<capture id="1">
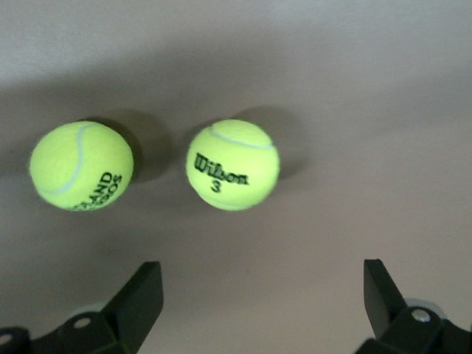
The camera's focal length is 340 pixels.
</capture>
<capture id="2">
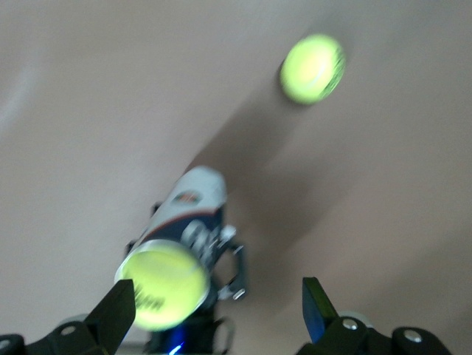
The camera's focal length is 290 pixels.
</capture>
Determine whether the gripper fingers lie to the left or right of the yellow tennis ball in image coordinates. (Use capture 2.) left
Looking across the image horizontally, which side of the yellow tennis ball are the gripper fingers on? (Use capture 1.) right
